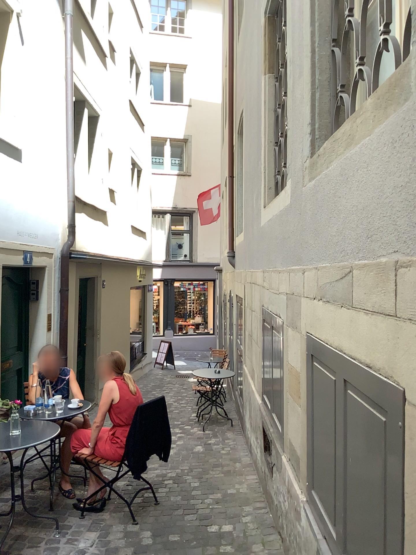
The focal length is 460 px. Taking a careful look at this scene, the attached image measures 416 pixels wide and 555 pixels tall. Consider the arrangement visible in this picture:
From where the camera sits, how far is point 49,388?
4195 millimetres

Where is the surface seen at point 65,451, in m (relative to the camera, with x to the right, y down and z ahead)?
(-1.35, 1.64, 4.35)

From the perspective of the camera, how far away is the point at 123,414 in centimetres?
362

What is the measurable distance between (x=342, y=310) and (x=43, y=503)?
316cm

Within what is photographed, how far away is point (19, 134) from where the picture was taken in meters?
4.98

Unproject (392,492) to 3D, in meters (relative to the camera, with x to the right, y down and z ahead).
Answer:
(0.51, 0.60, 1.28)

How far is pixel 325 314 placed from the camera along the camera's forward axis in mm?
2043

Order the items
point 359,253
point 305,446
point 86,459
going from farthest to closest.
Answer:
point 86,459, point 305,446, point 359,253

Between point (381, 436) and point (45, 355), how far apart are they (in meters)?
3.47

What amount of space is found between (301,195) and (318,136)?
332mm

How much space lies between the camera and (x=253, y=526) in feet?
10.7

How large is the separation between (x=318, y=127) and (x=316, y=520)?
1899 millimetres

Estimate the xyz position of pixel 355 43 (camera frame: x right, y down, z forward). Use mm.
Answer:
(636, -1009, 2012)

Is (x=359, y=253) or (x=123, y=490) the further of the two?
(x=123, y=490)

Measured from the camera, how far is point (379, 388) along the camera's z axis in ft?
4.54

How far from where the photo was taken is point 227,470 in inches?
171

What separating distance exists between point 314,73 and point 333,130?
0.40 metres

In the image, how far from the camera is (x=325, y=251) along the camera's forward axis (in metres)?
2.08

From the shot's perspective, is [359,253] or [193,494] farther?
[193,494]

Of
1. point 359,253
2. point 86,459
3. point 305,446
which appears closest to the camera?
point 359,253

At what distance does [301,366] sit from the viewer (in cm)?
251

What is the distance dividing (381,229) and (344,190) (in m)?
0.43
